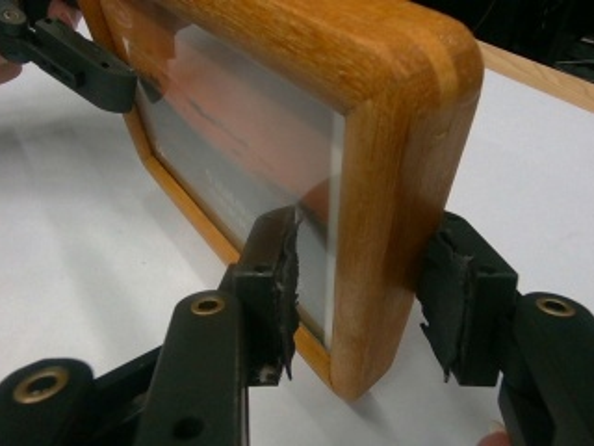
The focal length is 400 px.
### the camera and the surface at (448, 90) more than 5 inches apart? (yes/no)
no

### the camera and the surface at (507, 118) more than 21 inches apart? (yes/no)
no

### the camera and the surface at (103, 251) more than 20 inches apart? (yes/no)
no

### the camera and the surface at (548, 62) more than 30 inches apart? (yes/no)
yes

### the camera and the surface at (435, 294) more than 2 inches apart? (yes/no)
yes

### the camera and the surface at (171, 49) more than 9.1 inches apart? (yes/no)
no

